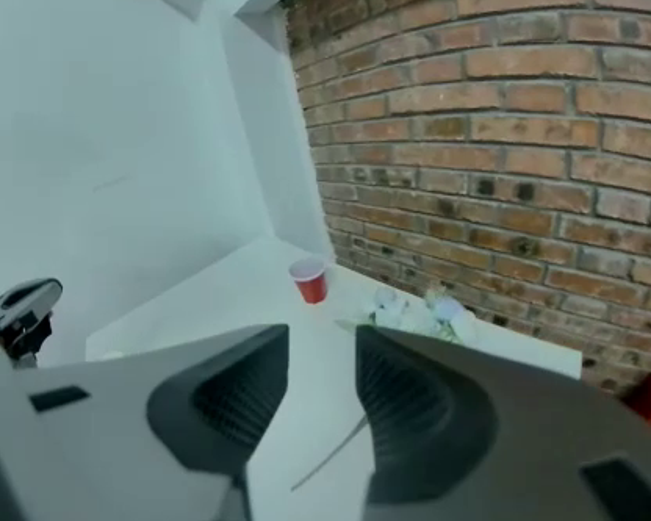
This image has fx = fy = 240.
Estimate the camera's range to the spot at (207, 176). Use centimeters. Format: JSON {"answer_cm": 64.9}
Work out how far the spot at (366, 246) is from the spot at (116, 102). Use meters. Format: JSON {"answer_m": 0.843}
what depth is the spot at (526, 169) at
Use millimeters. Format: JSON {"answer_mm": 331}
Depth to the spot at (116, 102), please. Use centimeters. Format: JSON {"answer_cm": 40.1}
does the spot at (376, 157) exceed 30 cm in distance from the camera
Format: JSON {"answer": true}
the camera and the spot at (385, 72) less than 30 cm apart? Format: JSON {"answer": false}
